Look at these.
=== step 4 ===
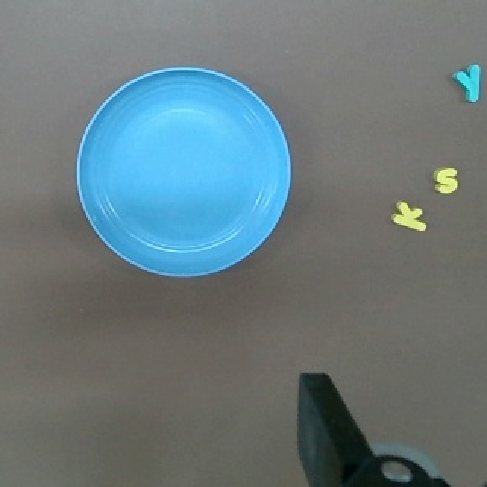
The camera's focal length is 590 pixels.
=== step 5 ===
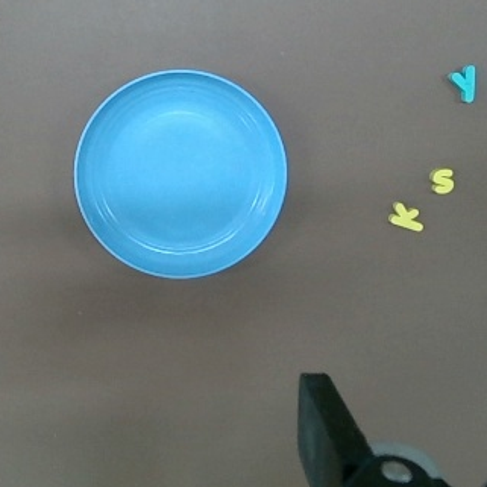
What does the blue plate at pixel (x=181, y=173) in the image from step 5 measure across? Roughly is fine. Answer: 0.20 m
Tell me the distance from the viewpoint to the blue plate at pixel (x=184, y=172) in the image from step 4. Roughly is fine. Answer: 0.56 m
